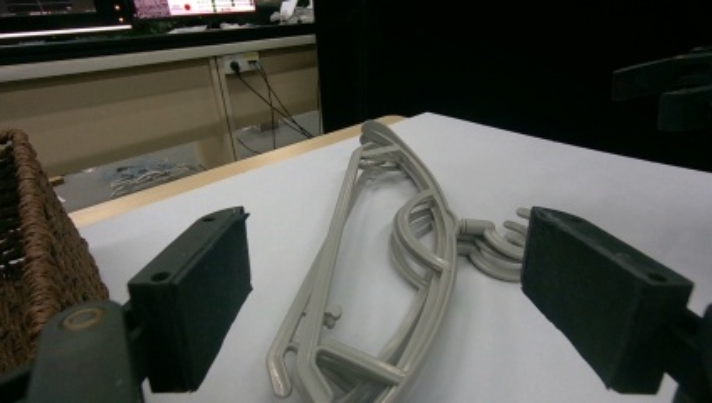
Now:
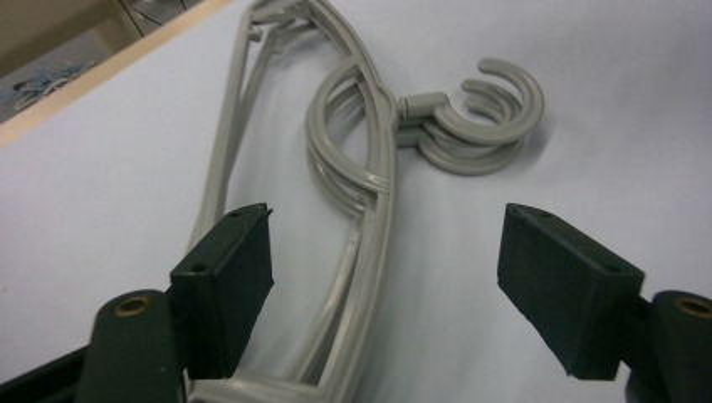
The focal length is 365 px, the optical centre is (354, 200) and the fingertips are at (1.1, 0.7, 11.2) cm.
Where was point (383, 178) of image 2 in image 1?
[447, 262]
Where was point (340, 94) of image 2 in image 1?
[417, 212]
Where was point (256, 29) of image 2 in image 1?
[363, 161]
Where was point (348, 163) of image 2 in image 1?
[422, 248]
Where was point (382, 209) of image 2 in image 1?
[445, 280]
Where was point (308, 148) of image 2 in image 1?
[392, 237]
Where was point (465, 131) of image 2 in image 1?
[505, 248]
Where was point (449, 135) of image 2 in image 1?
[493, 249]
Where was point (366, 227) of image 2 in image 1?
[431, 292]
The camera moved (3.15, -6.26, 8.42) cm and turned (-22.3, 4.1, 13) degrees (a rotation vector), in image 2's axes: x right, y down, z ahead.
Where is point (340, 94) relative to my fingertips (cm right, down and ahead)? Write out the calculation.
Same point in image 1: (417, 212)
Lens distortion: small
Corrected for the turn = (417, 212) rotated by (22.3, -4.1, -13) degrees = (378, 53)
Shift in y = 53 - 94 = -41 px
Pixels from centre = 53 - 200 = -147 px
Depth = (focal length · move down - pixels from centre · move ahead) / shift = (365 · (-6.26) - (-147) · 8.42) / (-41) = (-2284.9 - (-1237.74)) / (-41) = -1047.16 / (-41) = 25.5 cm
Right of the camera = (x - centre x) · depth / focal length = (340 - 354) · 25.5 / 365 = -1.0 cm
Down from the camera = (y - centre y) · depth / focal length = (94 - 200) · 25.5 / 365 = -7.4 cm
Offset = (right, down, depth) - fingertips = (-1.0, -7.4, 25.5) - (1.1, 0.7, 11.2) = (-2.1, -8.1, 14.3) cm
Would the fingertips close on that exact spot? no
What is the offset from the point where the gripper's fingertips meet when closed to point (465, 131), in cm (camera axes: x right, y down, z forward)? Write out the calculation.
Same point in image 1: (505, 248)
Lens distortion: small
Corrected for the turn = (505, 248) rotated by (22.3, -4.1, -13) degrees = (471, 72)
Shift in y = 72 - 131 = -59 px
Pixels from centre = 72 - 200 = -128 px
Depth = (focal length · move down - pixels from centre · move ahead) / shift = (365 · (-6.26) - (-128) · 8.42) / (-59) = (-2284.9 - (-1077.76)) / (-59) = -1207.14 / (-59) = 20.5 cm
Right of the camera = (x - centre x) · depth / focal length = (465 - 354) · 20.5 / 365 = 6.2 cm
Down from the camera = (y - centre y) · depth / focal length = (131 - 200) · 20.5 / 365 = -3.9 cm
Offset = (right, down, depth) - fingertips = (6.2, -3.9, 20.5) - (1.1, 0.7, 11.2) = (5.1, -4.6, 9.3) cm
Would the fingertips close on that exact spot? no
